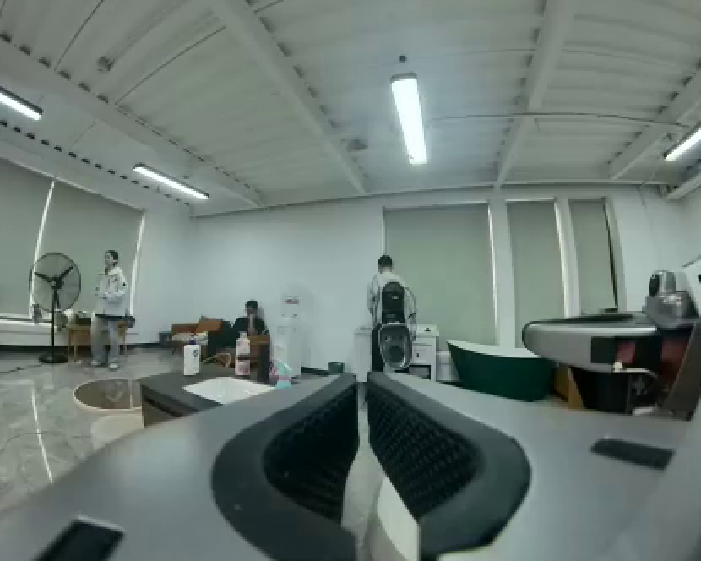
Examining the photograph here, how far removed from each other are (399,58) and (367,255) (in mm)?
2532

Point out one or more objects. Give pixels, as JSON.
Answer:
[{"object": "small bluish bottle", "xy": [281, 372]}]

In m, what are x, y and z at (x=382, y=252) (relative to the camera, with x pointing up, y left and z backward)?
(0.387, -0.452, -3.544)

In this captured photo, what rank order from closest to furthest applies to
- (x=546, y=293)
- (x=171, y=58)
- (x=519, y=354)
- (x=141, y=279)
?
(x=171, y=58), (x=519, y=354), (x=546, y=293), (x=141, y=279)

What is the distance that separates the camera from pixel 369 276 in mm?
3578

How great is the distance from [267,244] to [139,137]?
2.44 meters

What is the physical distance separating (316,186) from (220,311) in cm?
276.5

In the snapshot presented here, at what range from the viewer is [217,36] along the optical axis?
1.14 meters

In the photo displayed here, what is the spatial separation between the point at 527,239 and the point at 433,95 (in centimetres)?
238.2

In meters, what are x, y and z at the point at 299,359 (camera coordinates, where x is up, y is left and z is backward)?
(-1.153, 0.732, -3.672)

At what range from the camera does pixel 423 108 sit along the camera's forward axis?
75.91 inches

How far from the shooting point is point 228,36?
1.16 meters

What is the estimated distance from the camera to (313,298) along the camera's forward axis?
3.79 metres

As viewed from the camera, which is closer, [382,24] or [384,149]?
[382,24]

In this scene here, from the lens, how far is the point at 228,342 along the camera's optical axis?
346.3cm

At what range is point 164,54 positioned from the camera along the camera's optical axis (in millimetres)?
1204

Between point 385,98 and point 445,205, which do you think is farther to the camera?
point 445,205

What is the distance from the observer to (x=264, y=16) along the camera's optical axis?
1043mm
